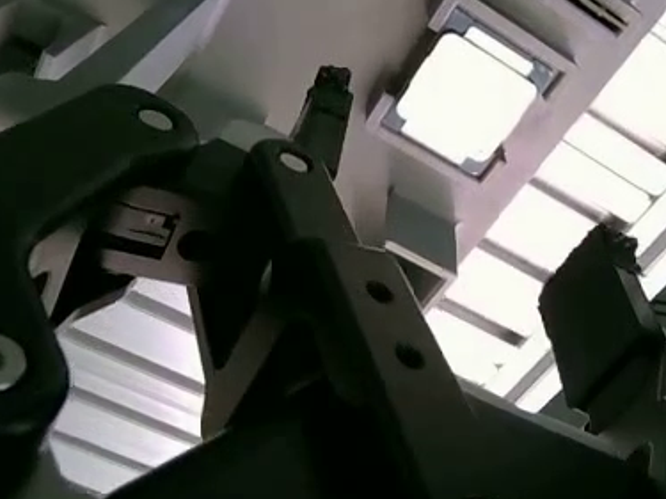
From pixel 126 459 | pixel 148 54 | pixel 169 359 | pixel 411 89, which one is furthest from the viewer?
pixel 126 459

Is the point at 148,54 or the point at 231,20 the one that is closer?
the point at 148,54

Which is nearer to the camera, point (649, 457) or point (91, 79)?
point (649, 457)

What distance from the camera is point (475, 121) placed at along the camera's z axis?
0.267 m

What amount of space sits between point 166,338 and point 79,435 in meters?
0.099

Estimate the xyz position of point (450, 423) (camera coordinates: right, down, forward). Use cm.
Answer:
(1.2, 1.8, 7.3)

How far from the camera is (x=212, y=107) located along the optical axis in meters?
0.293

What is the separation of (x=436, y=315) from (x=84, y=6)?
206mm

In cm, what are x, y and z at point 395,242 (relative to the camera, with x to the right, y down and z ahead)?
(2.5, -0.3, 27.6)

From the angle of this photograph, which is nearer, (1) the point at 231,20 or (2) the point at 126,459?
(1) the point at 231,20

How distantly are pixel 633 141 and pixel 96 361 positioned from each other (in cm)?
29.2

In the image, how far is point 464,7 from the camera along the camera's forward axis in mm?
247

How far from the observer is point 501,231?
1.049 ft

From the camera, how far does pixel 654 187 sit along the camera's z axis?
0.979ft

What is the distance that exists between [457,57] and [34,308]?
0.212m

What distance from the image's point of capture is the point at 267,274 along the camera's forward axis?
10.1cm

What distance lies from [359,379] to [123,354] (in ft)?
1.091

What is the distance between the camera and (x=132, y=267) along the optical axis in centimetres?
10.5

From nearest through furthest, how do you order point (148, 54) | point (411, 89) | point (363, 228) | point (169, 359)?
1. point (148, 54)
2. point (411, 89)
3. point (363, 228)
4. point (169, 359)

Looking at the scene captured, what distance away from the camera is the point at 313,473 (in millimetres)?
71

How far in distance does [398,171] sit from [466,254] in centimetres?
5.3

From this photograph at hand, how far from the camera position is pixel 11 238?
0.077 m

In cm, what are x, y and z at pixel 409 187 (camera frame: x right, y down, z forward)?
(3.3, -2.7, 30.4)
